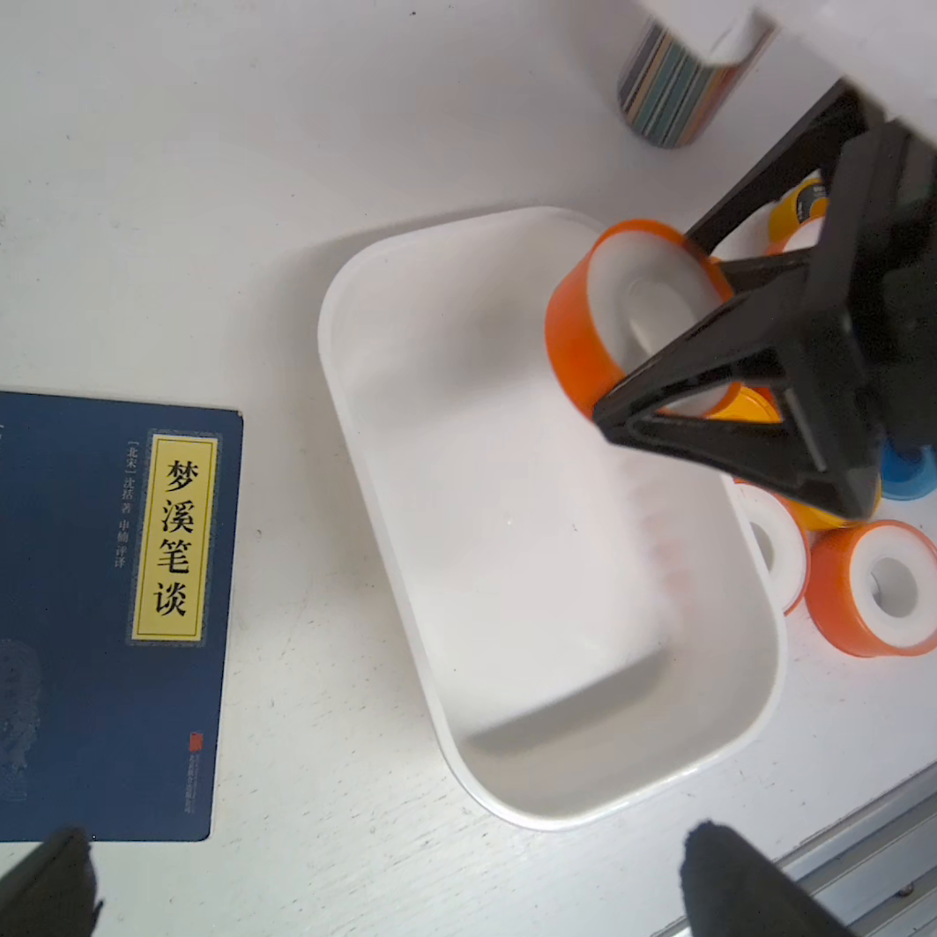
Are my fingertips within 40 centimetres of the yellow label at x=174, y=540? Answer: Yes.
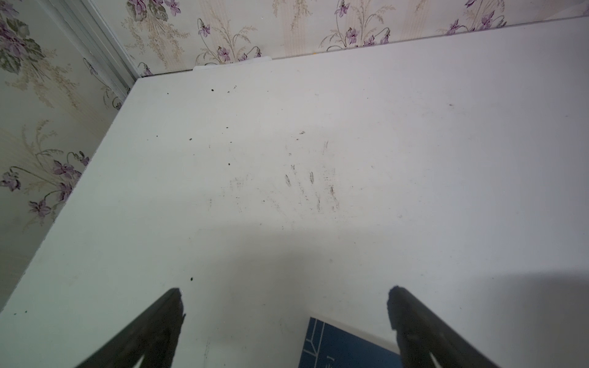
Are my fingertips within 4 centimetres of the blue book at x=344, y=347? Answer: No.
